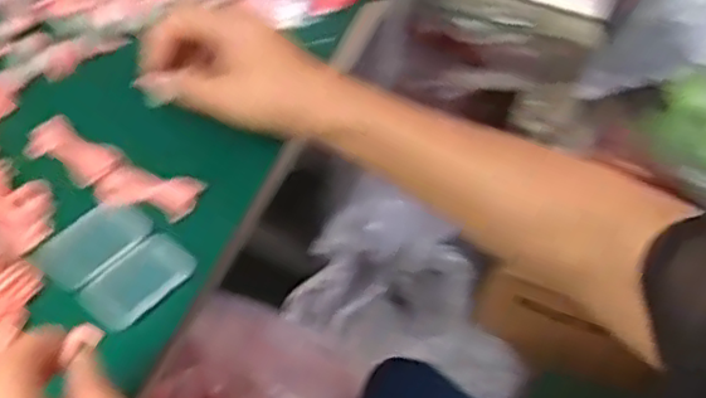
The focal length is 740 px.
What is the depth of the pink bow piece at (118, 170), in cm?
47.6
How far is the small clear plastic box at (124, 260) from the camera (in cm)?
44.5
